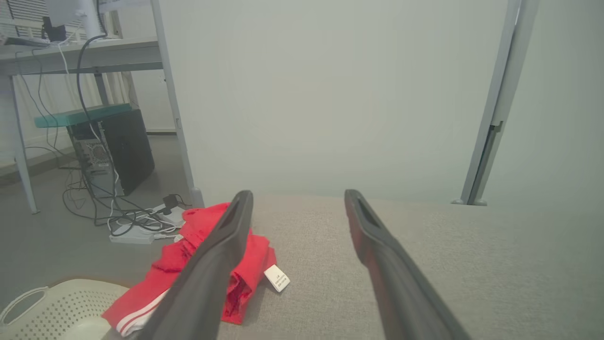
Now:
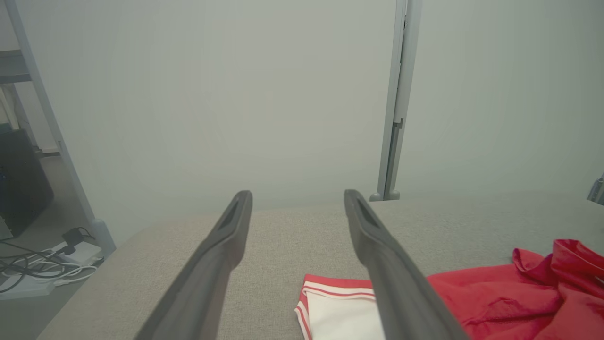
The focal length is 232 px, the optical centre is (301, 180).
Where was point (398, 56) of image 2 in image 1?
[505, 53]
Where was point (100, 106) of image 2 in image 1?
[213, 92]
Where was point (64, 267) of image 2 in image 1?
[162, 224]
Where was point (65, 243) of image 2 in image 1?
[164, 206]
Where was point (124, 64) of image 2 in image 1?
[237, 56]
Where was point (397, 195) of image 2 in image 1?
[483, 204]
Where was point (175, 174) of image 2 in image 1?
[264, 157]
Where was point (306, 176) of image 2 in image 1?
[384, 172]
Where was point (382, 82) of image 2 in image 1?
[483, 81]
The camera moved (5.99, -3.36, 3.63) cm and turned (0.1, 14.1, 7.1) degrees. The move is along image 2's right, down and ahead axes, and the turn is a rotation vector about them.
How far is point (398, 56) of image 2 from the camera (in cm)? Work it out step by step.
In image 1: (505, 53)
Lens distortion: too large to triangulate
Estimated depth ≈ 67.5 cm
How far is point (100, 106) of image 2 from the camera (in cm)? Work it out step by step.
In image 1: (213, 92)
Lens distortion: too large to triangulate
Estimated depth ≈ 62.1 cm
